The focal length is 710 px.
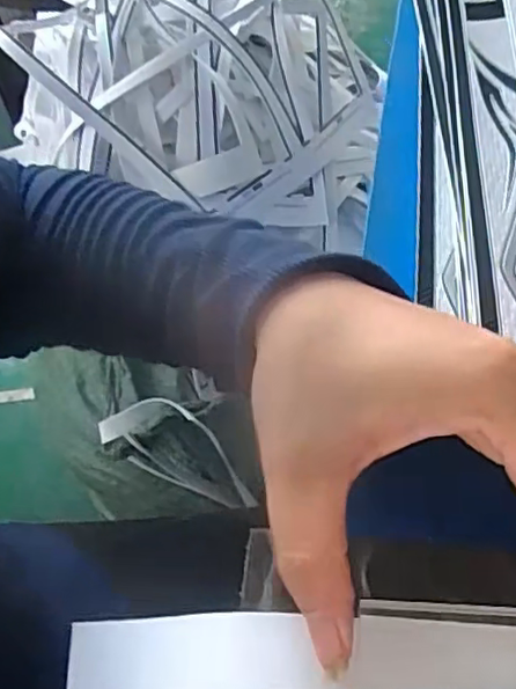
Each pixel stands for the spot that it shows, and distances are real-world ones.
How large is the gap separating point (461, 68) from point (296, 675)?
0.887ft

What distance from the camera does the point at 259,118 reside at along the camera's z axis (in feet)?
2.208

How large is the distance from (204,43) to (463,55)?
0.348 metres

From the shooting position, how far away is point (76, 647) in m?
0.241

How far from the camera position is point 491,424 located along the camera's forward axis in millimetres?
191

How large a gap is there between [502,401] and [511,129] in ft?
0.523

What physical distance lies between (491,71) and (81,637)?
288 mm

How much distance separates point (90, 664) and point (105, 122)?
50.8 centimetres

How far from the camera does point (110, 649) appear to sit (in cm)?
23.5

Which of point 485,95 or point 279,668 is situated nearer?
point 279,668

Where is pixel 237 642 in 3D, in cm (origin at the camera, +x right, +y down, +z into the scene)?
(-0.5, 8.5, 20.6)

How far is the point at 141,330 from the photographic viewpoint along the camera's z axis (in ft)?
1.094

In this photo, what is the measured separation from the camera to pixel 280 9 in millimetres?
637

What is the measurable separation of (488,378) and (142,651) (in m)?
0.136

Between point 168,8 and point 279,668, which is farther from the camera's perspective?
point 168,8

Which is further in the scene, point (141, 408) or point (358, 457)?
point (141, 408)

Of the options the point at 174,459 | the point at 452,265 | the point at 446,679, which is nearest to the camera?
the point at 446,679

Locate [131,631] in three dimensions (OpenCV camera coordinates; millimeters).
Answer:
(-40, 93, 234)

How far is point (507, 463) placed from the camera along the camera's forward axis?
19.3cm

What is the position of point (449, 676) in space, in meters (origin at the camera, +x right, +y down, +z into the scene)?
(0.052, 0.090, 0.190)

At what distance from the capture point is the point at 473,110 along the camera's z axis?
0.308m

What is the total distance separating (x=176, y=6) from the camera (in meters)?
0.622

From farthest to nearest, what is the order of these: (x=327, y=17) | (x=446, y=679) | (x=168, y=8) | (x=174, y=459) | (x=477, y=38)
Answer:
1. (x=174, y=459)
2. (x=327, y=17)
3. (x=168, y=8)
4. (x=477, y=38)
5. (x=446, y=679)
